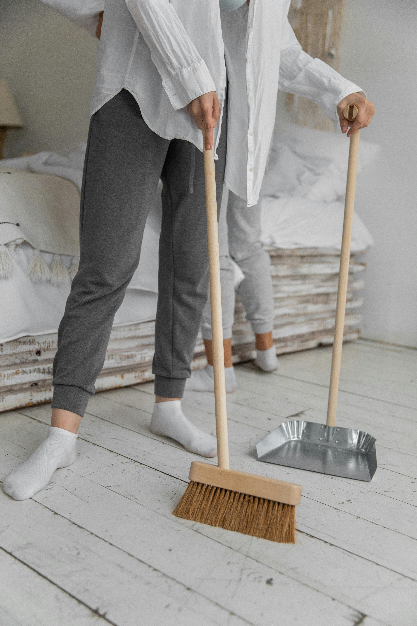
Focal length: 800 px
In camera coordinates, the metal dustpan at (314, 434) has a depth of 7.5 feet.
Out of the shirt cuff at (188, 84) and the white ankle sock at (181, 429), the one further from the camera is the white ankle sock.
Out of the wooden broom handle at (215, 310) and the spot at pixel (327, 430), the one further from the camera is the spot at pixel (327, 430).
